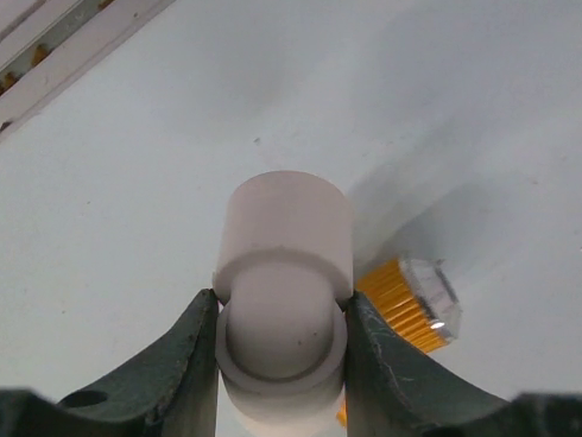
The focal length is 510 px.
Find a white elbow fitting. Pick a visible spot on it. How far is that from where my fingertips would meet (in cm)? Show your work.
Where the fingertips would meet: pixel (286, 303), depth ≈ 14.9 cm
White elbow fitting: pixel (285, 261), depth ≈ 12.3 cm
Ahead = object depth − fingertip depth = 12.3 − 14.9 = -2.6 cm
Right of the fingertips ≈ 0.0 cm
Down from the fingertips ≈ -1.3 cm
Total distance = √(ahead² + right² + down²) = √((-2.6)² + 0.0² + (-1.3)²) = 2.9 cm
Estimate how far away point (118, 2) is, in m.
0.20
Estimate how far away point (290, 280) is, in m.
0.12
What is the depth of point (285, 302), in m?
0.12
